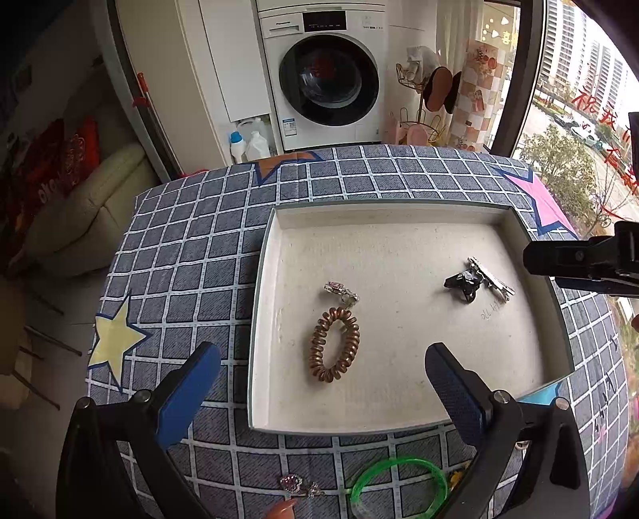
Out of pixel (251, 146) and pixel (118, 252), which one is the farther away?
pixel (251, 146)

Out of pixel (214, 273) and pixel (323, 474), which one is the farther away?
pixel (214, 273)

Out of pixel (247, 134) and pixel (171, 423), which one is the farther away?
pixel (247, 134)

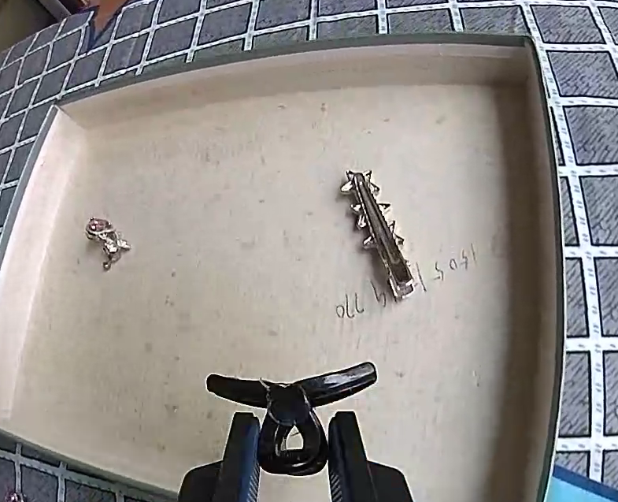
Out of pixel (340, 384) and pixel (579, 145), which one is the farther away?
pixel (579, 145)

Out of pixel (609, 403) and pixel (152, 177), which one is the farther away?
pixel (152, 177)

Out of pixel (437, 176) and pixel (334, 108), which one is the farther away?
pixel (334, 108)

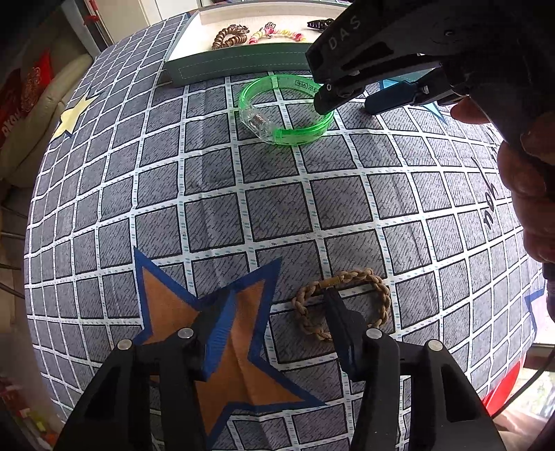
Out of pixel (289, 94) and pixel (398, 102), which one is the farther away?
pixel (289, 94)

Out of pixel (286, 107) and pixel (265, 388), which one is the farther away?
pixel (286, 107)

